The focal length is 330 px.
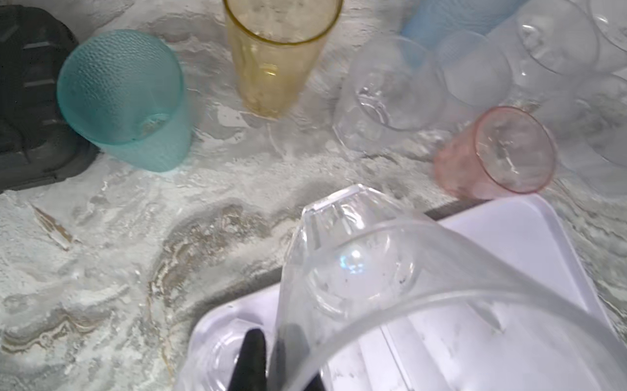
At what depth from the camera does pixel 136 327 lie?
0.278m

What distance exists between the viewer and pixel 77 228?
0.279 meters

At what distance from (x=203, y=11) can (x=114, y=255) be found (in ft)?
0.842

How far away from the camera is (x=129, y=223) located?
290mm

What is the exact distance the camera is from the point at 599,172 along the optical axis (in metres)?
0.400

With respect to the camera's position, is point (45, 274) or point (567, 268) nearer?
point (45, 274)

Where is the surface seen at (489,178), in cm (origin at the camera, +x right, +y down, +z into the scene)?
(14.7, -1.5, 29.6)

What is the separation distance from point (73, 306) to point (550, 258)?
45.4cm

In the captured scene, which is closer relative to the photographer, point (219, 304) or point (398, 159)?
point (219, 304)

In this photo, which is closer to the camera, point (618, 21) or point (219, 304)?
point (219, 304)

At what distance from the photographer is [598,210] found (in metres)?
0.391

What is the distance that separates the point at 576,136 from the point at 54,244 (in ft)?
1.818

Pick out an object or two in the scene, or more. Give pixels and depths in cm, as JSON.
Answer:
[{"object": "teal tumbler", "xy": [123, 91], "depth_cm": 24.0}]

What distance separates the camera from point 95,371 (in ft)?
0.873

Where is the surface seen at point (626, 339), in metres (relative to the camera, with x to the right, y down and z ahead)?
(0.301, 0.129, 0.367)

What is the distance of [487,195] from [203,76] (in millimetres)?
299

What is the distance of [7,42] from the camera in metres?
0.230

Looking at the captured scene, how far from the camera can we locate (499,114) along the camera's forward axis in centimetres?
30.7
